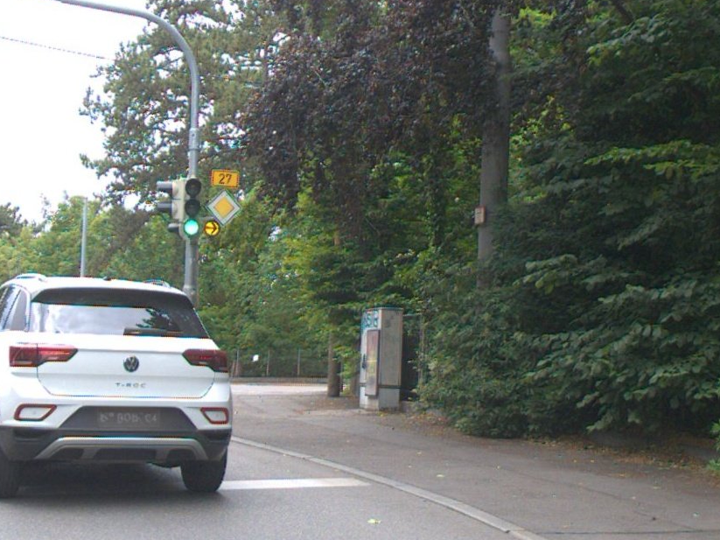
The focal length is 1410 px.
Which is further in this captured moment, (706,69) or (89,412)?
(706,69)

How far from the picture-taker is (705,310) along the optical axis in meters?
12.8

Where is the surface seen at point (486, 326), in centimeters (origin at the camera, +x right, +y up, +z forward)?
(142, -61, 1582)

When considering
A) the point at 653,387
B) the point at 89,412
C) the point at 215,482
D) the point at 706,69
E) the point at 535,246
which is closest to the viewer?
the point at 89,412

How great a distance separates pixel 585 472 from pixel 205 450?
419cm

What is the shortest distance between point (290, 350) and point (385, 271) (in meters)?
35.2

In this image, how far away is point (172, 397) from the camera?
9545 millimetres

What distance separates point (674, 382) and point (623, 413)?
128 centimetres

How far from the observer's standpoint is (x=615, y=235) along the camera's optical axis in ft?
46.2

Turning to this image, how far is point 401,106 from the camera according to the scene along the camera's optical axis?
15.1 metres

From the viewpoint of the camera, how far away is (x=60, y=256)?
79.7m

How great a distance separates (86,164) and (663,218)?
157 ft

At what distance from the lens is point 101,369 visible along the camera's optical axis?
30.8 ft

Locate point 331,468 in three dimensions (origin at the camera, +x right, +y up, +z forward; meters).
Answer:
(-0.26, -1.70, 12.67)

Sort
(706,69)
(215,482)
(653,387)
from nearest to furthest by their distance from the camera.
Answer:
1. (215,482)
2. (706,69)
3. (653,387)

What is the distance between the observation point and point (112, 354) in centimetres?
942

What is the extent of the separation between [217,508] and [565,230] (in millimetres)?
5926

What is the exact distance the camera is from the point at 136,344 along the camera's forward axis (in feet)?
31.2

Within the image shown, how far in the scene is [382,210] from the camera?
21.2 m

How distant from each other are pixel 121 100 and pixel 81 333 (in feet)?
181

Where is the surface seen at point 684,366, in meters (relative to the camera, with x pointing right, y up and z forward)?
(2.90, -0.82, 12.62)

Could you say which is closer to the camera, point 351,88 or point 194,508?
point 194,508

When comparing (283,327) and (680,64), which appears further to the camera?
(283,327)
